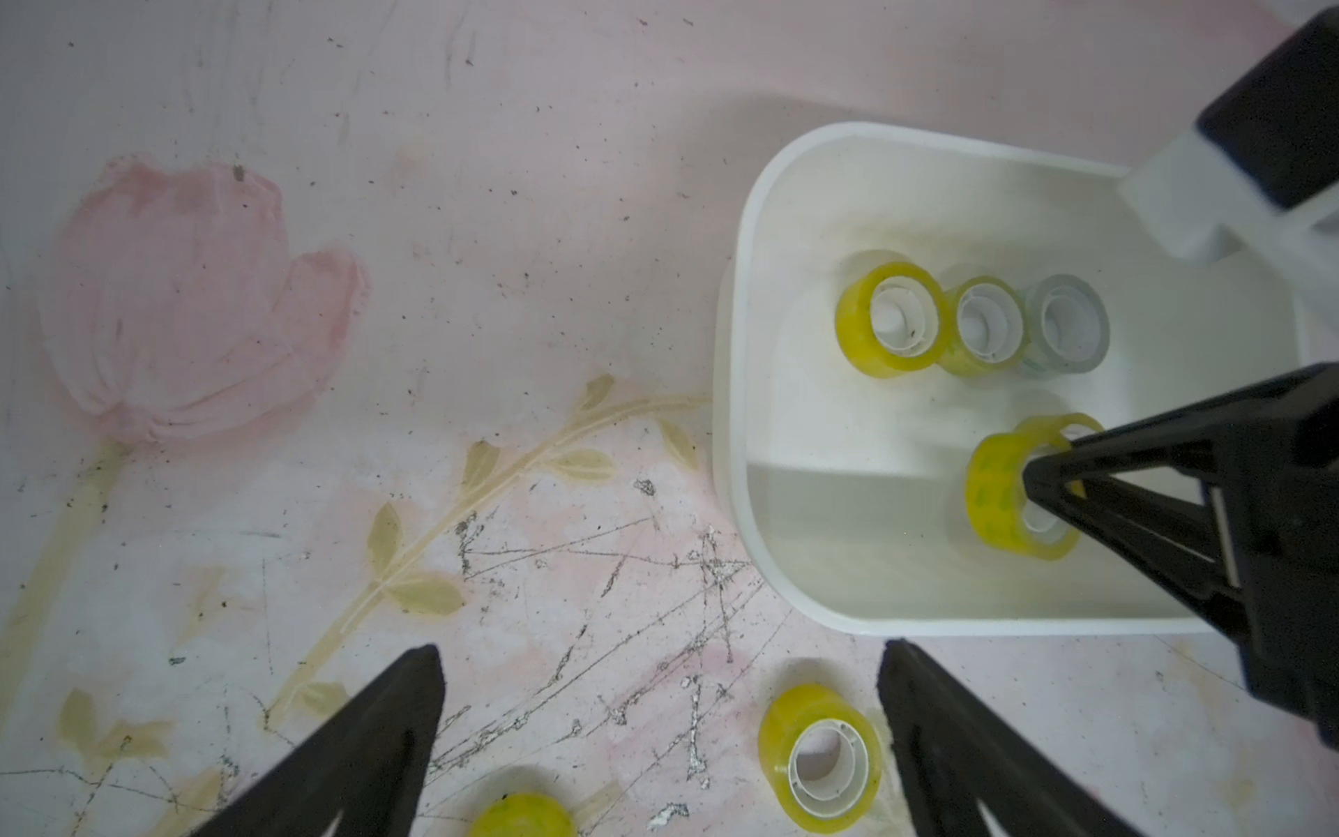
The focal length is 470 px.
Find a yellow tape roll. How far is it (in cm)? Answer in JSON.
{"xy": [825, 803], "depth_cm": 19.6}
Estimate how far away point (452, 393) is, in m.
0.198
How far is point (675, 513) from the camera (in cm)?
21.0
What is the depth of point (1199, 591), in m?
0.142
